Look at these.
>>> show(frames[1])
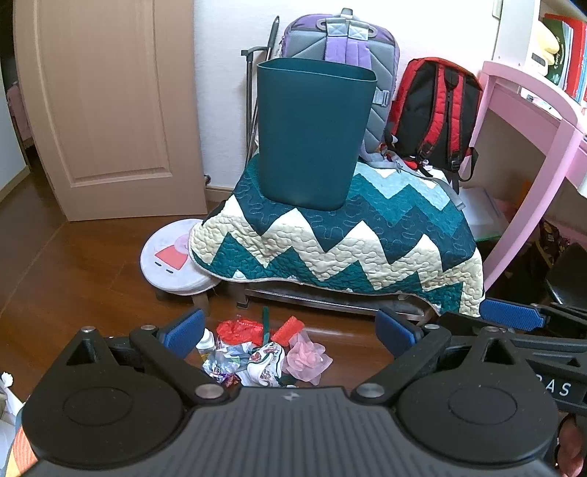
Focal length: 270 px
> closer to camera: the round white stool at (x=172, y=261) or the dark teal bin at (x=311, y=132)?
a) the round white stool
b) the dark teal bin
b
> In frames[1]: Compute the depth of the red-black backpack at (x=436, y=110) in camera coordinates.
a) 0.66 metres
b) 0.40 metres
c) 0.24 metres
a
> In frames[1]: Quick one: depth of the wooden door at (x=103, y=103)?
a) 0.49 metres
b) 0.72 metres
b
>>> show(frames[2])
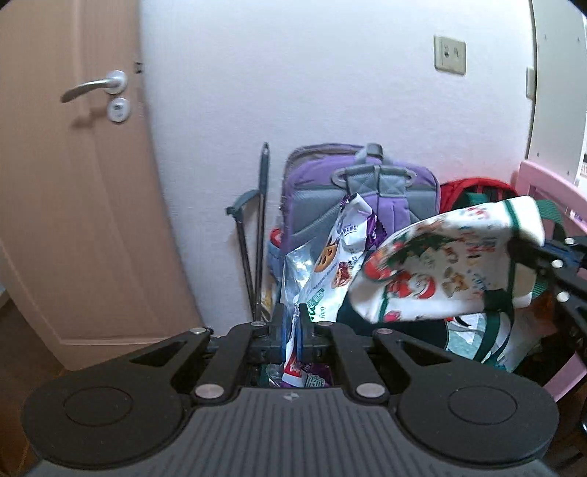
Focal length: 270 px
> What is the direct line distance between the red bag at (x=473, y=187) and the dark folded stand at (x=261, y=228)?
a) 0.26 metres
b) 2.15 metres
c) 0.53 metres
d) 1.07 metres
c
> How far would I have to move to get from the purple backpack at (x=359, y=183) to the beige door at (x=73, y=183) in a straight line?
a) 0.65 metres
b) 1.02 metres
a
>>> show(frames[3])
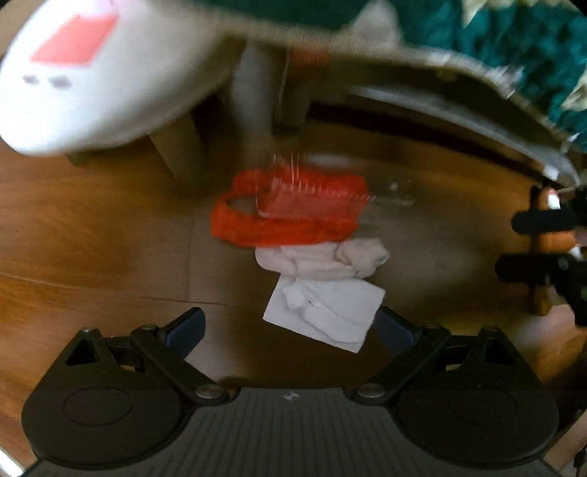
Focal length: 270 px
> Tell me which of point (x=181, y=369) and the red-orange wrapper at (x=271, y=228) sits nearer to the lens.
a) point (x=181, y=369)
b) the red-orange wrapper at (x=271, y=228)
a
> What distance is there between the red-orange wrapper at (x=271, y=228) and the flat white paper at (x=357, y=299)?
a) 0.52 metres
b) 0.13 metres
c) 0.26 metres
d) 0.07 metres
b
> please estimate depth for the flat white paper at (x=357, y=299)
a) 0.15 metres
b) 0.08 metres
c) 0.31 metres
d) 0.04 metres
c
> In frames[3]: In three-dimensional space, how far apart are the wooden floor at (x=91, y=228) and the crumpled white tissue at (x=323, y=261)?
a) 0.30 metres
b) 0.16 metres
a
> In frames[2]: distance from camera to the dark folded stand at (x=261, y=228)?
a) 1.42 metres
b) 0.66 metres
b
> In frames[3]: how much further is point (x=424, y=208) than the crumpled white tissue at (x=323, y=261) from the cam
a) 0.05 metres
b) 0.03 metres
a
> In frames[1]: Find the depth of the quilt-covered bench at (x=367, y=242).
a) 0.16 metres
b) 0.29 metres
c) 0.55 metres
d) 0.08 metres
c
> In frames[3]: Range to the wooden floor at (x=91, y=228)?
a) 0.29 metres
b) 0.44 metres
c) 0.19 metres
a
